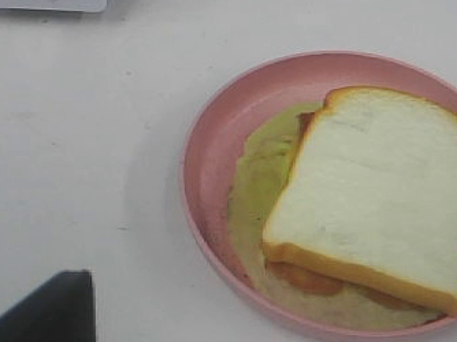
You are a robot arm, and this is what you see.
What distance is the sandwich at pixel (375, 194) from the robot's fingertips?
Looks like 25.9 cm.
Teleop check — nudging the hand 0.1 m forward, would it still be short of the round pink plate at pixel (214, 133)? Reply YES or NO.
YES
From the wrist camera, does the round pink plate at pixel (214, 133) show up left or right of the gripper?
My answer: left.
